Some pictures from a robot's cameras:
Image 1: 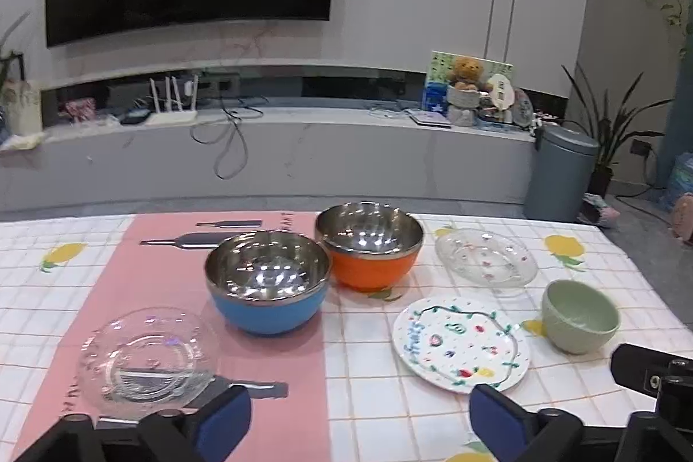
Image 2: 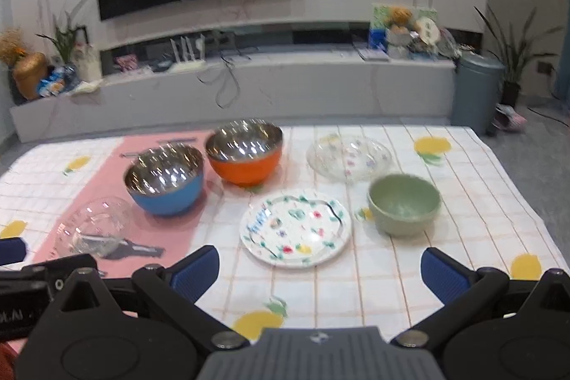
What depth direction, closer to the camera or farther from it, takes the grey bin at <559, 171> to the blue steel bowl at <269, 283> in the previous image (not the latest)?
Closer

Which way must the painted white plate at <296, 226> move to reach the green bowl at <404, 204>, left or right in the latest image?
Right

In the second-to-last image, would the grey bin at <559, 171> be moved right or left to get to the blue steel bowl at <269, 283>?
Left

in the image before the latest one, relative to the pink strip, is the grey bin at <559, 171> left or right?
Right

